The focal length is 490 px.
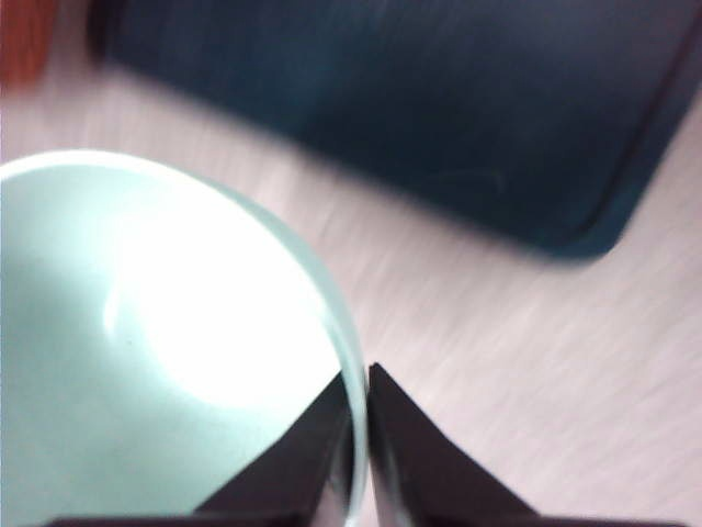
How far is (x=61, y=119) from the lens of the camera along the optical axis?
26.0cm

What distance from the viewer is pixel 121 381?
6.34 inches

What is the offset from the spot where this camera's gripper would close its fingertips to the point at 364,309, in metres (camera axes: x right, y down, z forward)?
(0.001, -0.006, 0.121)

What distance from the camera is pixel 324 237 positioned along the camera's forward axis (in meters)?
0.243

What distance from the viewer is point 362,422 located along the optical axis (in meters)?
0.102

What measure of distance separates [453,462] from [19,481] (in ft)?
0.424

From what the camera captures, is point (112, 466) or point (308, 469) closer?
point (308, 469)

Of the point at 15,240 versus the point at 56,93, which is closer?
the point at 15,240

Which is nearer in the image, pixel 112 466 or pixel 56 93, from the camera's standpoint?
pixel 112 466

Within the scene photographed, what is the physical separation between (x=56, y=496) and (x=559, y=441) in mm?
206

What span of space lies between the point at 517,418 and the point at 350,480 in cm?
15.9

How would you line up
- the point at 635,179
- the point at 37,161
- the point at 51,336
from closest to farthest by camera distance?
the point at 37,161 < the point at 51,336 < the point at 635,179

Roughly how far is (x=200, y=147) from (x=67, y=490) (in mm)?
161

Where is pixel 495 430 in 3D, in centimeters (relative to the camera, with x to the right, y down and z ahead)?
(6.6, 8.2, 24.1)

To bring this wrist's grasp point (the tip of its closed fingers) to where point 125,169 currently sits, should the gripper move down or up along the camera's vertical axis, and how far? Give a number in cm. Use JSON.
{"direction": "up", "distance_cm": 5.2}

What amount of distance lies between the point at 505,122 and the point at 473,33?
0.040 metres

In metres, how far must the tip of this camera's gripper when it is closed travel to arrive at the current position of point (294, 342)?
0.037

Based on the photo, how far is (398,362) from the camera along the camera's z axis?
0.805ft

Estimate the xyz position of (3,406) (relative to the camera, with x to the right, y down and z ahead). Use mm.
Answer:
(-101, 41, 140)

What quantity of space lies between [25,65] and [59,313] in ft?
0.495

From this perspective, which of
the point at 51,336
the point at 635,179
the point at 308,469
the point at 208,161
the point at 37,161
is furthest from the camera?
the point at 208,161

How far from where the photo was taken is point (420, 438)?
8.6 centimetres

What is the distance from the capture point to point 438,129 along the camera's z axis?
0.222m

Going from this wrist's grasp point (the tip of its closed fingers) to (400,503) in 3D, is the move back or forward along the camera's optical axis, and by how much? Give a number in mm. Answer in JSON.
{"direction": "back", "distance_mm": 41}

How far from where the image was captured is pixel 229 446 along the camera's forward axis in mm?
160

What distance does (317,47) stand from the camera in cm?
22.6

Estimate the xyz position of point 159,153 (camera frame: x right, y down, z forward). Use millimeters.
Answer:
(-102, -55, 252)
